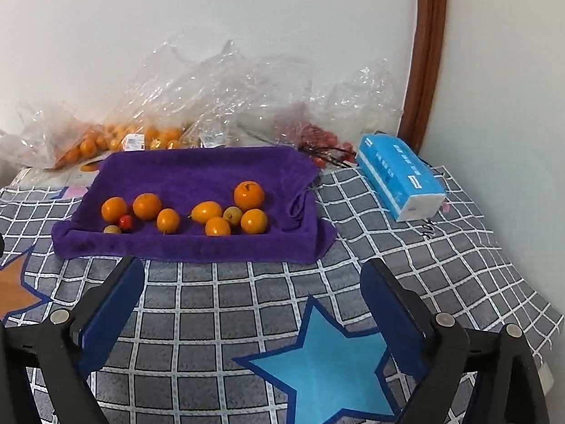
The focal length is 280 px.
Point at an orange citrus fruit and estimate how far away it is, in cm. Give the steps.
Pixel: (147, 205)
Edge pixels: (139, 218), (154, 194)
Size in the image = sqrt((154 - 139)**2 + (218 - 194)**2) = 28 px
True size ~ 3.9 cm
Distance from the camera = focal length * true size / size in the image = 280 * 3.9 / 28 = 39.0 cm
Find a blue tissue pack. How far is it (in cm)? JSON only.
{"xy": [405, 183], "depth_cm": 35.2}
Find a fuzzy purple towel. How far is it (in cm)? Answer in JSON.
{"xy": [185, 179], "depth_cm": 45.8}
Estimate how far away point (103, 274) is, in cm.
30.3
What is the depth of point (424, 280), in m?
0.28
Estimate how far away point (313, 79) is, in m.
0.58
